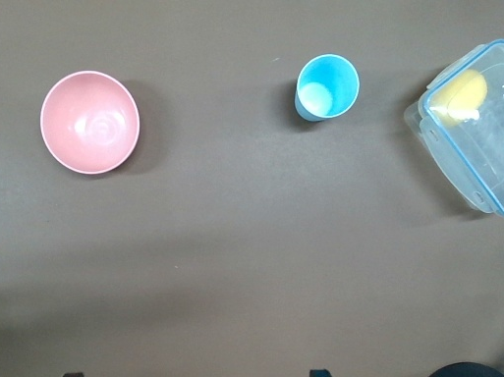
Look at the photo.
Q: If I flick the pink bowl near (89, 115) sideways toward whichever left-or-right border of the image is closest, does it go right or left?
A: Left.
Q: For a narrow frame that holds only half the photo, right or left, which half should go in so the pink bowl near (89, 115) is included?
A: Left.
